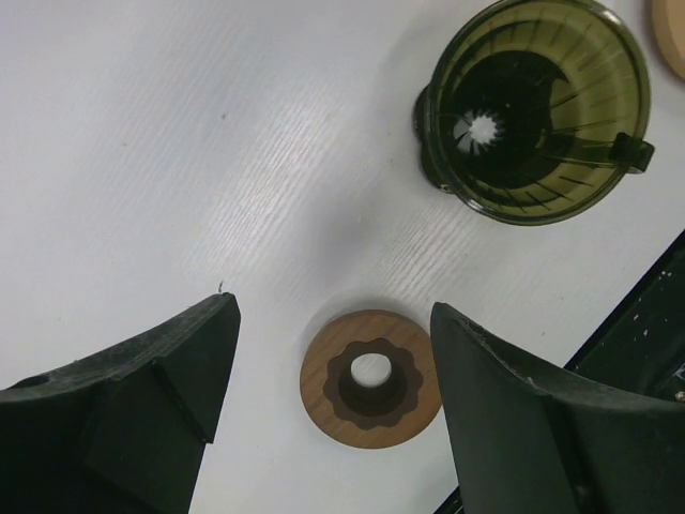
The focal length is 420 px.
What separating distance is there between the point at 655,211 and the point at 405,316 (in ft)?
0.620

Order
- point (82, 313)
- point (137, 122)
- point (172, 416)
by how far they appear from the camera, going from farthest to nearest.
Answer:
point (82, 313) > point (137, 122) > point (172, 416)

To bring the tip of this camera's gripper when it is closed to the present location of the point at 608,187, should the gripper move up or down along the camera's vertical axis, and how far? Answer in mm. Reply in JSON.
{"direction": "up", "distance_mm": 52}

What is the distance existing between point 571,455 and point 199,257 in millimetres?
272

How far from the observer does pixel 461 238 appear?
290mm

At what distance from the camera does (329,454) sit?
0.324 metres

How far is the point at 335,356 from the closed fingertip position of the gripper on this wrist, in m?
0.138

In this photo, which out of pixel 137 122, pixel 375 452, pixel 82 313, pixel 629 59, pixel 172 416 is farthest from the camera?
pixel 375 452

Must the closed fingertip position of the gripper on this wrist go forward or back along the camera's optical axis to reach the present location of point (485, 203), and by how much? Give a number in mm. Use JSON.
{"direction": "forward", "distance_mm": 56}

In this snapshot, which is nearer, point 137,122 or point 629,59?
point 629,59

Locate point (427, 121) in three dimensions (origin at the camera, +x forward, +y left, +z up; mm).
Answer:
(198, -38, 66)

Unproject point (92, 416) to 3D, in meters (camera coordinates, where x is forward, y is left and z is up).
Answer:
(0.065, 0.040, -0.024)

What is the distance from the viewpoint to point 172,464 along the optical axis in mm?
94

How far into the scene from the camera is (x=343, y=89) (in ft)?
0.885

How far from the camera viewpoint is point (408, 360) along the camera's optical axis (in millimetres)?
281

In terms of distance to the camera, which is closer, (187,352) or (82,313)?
(187,352)

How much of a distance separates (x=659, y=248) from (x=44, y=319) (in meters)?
0.444

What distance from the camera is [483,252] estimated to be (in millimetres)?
292

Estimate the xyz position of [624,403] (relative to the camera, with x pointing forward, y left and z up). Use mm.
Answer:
(63, -42, -22)

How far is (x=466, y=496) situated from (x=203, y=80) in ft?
0.883

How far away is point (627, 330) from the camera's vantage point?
1.000 ft

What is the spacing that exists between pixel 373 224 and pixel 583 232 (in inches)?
5.81

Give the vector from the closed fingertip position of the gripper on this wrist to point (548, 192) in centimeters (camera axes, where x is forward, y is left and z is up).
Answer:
(7.4, -11.2, 5.3)

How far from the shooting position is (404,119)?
0.274 meters

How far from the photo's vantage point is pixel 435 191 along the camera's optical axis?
0.930 ft

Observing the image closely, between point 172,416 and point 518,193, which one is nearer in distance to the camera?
point 172,416

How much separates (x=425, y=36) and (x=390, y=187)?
97mm
